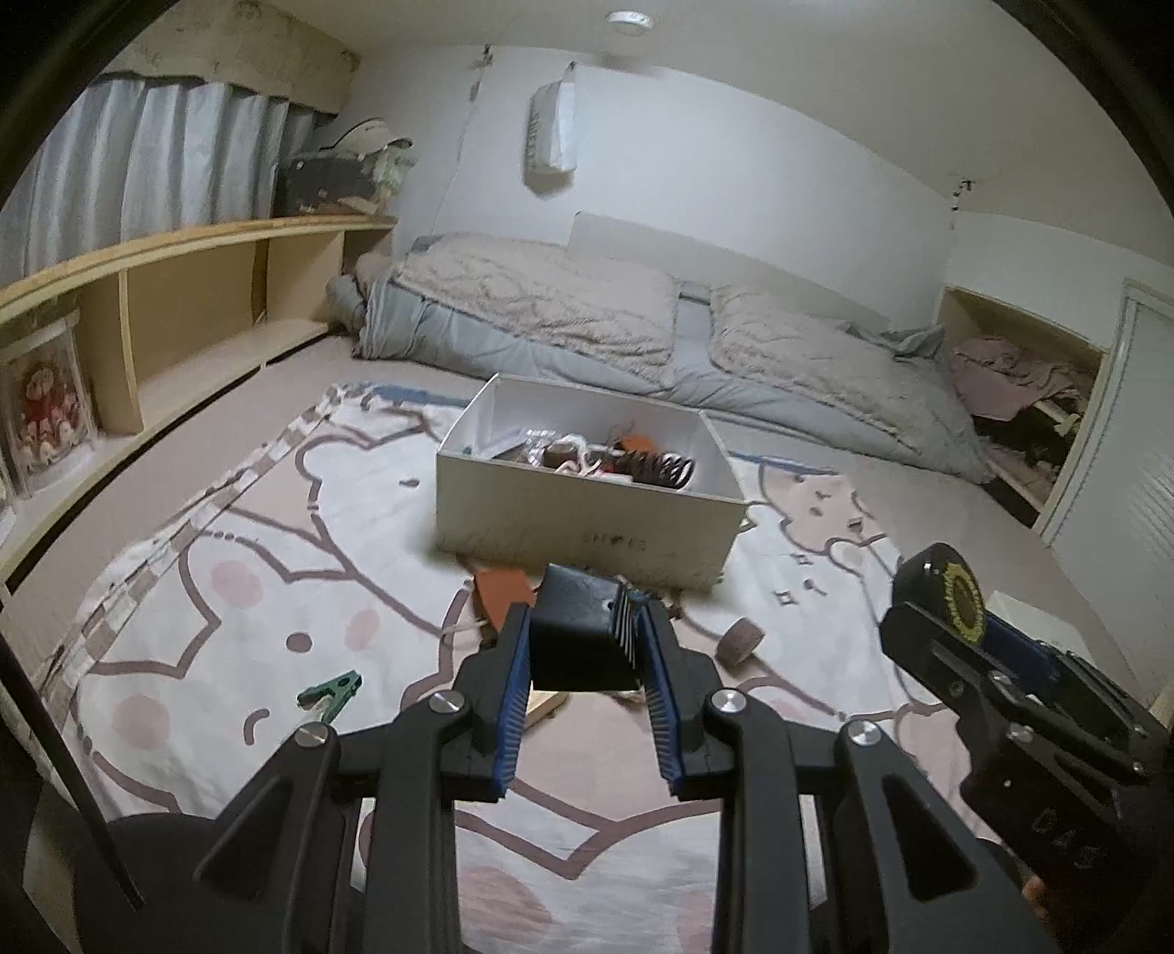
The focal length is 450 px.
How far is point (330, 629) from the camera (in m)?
0.32
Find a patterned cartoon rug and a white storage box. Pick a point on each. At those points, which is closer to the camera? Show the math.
Patterned cartoon rug: at (303, 571), depth: about 35.4 cm
White storage box: at (499, 511), depth: about 42.2 cm
Comparison: 35.4 < 42.2
Answer: patterned cartoon rug
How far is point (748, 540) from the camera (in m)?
0.56
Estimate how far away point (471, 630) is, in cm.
35.9
